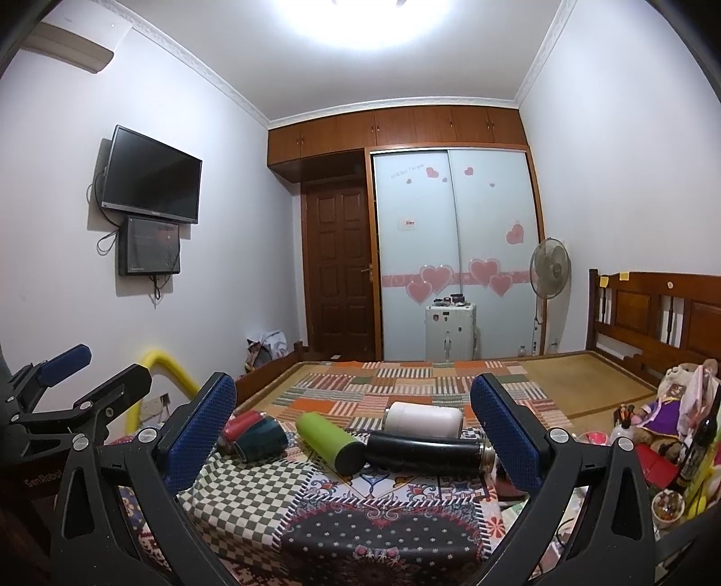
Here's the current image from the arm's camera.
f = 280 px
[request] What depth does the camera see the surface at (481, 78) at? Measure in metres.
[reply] The depth is 1.631 metres.
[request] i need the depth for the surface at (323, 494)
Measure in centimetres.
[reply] Maybe 34.3 centimetres.
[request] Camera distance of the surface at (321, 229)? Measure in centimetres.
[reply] Its depth is about 310.8 centimetres.
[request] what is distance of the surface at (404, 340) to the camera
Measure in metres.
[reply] It's 2.390 metres away.
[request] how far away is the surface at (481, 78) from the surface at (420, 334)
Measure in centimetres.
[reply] 236.2 centimetres or so.
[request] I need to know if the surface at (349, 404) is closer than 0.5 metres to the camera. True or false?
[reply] false
